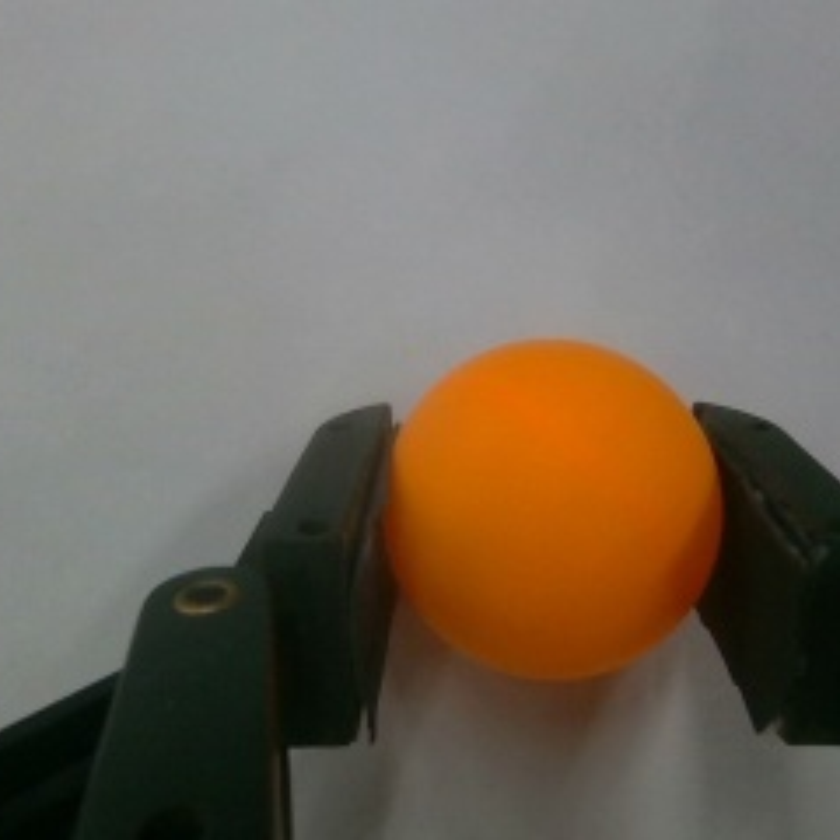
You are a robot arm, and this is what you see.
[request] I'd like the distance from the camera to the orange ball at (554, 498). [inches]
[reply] The camera is 2.7 in from the orange ball at (554, 498).
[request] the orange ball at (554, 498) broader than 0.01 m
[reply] Yes
